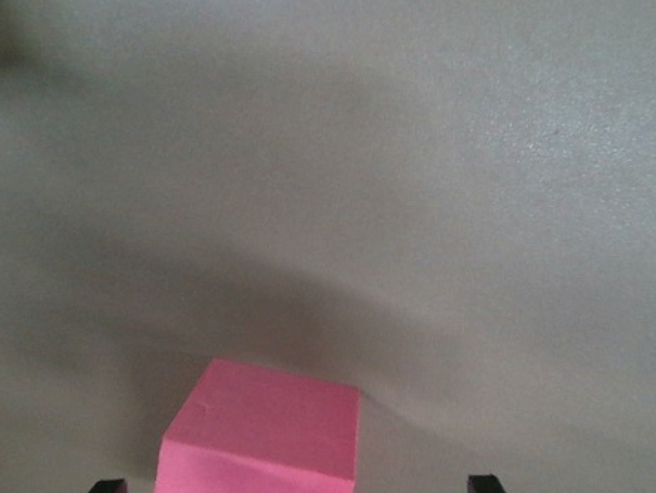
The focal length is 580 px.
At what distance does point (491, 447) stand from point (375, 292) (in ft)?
0.264

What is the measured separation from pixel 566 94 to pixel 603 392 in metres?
0.113

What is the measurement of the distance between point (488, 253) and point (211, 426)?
11.2cm

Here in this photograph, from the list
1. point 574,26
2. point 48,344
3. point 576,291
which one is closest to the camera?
point 574,26

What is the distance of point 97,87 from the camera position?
0.204 m

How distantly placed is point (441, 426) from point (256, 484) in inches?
3.53

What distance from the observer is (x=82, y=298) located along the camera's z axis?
224 mm

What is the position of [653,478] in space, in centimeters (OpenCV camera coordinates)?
(13.2, 9.4, 22.4)

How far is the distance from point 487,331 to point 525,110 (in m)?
0.080

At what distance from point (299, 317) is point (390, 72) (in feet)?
0.309

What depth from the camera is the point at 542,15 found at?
0.617 ft

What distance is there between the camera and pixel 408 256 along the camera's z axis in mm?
210

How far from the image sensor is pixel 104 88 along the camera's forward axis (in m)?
0.204

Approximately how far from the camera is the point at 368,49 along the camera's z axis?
0.637 ft

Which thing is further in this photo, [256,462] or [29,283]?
[29,283]

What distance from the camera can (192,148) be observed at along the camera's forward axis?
20.6 centimetres

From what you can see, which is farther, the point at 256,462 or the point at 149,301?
the point at 149,301

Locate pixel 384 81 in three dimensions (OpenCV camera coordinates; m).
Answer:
(0.019, -0.055, 0.196)

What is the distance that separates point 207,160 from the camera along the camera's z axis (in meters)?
0.207

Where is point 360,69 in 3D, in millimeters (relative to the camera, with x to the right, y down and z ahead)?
(11, -59, 196)

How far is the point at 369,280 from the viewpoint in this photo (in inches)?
8.39

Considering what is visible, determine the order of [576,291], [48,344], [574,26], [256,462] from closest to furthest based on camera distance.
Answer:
[256,462], [574,26], [576,291], [48,344]
